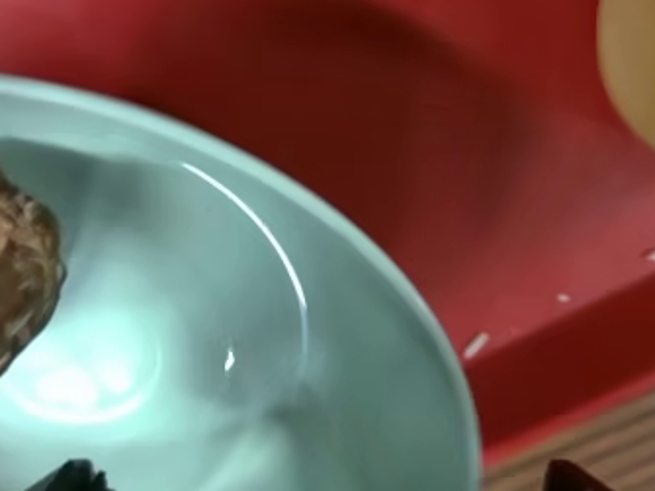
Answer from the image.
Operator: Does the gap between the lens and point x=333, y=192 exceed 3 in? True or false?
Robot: True.
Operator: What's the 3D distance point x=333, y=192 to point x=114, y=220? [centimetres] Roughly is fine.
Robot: roughly 4 cm
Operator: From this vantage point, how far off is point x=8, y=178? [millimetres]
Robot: Looks like 98 mm.
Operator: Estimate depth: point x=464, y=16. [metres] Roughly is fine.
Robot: It's roughly 0.10 m from the lens.
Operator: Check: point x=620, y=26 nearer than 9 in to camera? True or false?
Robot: True.
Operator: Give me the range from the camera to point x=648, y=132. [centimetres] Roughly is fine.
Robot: I'd estimate 10 cm.
